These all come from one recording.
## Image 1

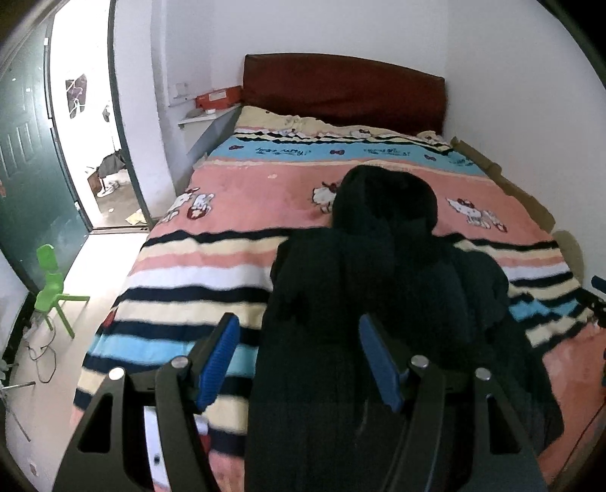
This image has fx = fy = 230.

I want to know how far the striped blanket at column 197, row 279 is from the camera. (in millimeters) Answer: 434
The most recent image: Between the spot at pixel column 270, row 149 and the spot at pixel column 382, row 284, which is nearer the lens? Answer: spot at pixel column 382, row 284
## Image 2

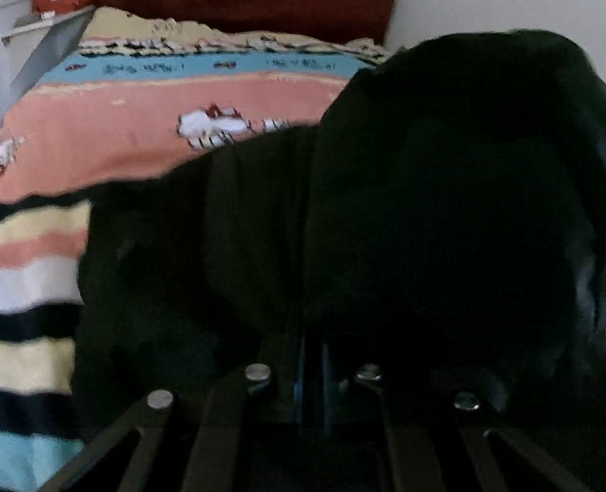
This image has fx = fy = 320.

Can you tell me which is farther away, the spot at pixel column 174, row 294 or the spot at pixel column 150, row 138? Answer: spot at pixel column 150, row 138
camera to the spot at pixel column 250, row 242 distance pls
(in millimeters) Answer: 193
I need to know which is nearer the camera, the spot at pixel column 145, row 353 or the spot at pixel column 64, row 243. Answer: spot at pixel column 145, row 353
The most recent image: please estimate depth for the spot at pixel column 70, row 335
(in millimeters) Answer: 205
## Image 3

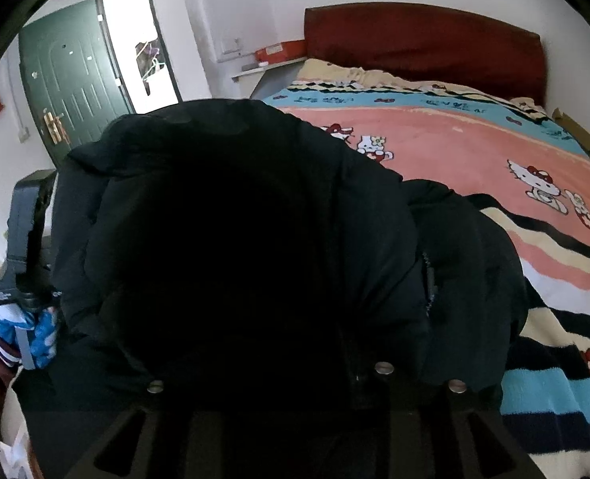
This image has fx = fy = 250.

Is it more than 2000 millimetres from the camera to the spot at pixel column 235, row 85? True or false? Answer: False
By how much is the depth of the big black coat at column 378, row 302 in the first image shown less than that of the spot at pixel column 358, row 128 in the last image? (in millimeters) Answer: 264
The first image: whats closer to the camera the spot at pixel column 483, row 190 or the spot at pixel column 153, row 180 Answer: spot at pixel column 483, row 190
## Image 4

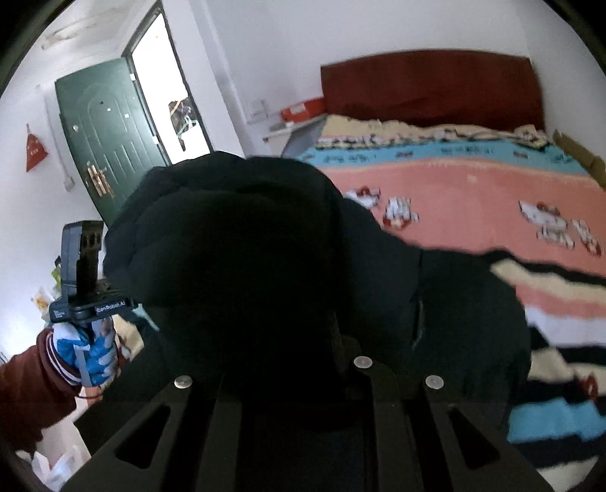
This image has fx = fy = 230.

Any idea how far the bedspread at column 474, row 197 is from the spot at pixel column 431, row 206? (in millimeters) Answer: 142
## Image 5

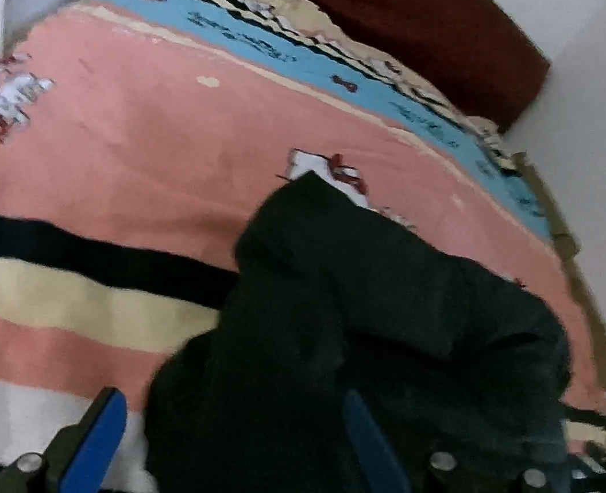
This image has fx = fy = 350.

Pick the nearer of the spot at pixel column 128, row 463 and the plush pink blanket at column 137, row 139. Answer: spot at pixel column 128, row 463
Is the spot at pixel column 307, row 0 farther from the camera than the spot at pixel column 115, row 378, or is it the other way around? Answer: spot at pixel column 307, row 0
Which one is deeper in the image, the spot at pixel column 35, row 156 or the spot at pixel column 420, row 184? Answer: spot at pixel column 420, row 184
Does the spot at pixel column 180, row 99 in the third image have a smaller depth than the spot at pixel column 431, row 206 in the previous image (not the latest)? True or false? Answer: False
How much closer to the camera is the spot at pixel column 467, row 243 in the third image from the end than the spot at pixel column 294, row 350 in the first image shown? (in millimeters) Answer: 160
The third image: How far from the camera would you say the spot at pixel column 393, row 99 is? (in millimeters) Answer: 824
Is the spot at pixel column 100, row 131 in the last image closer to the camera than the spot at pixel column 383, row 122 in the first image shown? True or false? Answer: True
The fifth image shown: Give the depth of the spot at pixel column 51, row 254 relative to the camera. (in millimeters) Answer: 200
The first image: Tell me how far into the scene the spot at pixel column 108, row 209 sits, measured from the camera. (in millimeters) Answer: 1651
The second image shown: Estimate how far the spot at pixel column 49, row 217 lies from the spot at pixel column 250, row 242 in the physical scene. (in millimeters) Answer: 278
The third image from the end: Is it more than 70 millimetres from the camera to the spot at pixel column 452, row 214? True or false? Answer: True
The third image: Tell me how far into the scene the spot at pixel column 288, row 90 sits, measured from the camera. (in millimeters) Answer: 1141
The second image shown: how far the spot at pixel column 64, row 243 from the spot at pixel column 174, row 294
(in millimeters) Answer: 196
